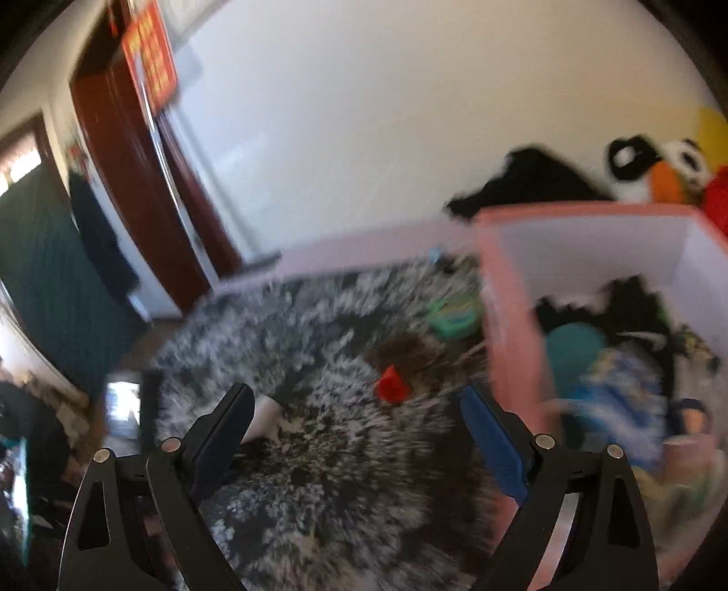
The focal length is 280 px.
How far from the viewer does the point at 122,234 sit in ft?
4.177

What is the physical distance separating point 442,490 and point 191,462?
0.202m

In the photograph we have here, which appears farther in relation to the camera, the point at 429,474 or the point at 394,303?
the point at 394,303

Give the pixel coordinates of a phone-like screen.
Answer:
[123,404]

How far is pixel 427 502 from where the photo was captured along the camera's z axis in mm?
184

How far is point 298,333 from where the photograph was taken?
41.2cm

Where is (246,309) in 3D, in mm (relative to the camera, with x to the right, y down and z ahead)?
(-221, 0, 527)

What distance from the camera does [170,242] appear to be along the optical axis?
136.5 centimetres

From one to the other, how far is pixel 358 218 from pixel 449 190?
255mm

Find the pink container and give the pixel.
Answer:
(504, 327)

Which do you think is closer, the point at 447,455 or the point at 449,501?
the point at 449,501

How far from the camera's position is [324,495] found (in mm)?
214

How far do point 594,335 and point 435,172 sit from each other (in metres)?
0.520

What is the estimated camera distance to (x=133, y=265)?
1458mm

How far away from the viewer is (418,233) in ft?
1.760

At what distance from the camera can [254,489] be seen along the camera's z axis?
23.3cm

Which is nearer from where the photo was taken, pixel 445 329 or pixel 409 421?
pixel 409 421

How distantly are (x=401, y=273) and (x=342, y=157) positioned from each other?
384 mm

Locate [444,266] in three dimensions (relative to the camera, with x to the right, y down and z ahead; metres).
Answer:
(0.135, -0.067, 0.423)
